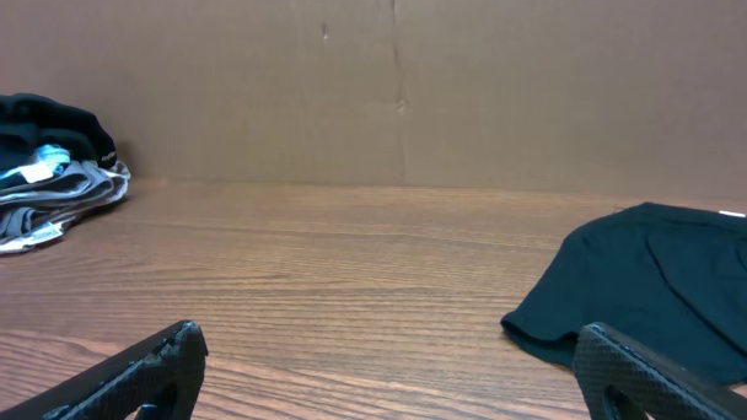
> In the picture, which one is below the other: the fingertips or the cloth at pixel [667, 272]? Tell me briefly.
The fingertips appear below the cloth at pixel [667, 272] in the picture.
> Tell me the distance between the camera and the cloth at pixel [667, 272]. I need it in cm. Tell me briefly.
Somewhere near 39.8 cm.
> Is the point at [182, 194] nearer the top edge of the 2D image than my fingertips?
Yes.
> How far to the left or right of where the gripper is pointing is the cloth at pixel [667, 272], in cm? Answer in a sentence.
That's 27.9 cm right.
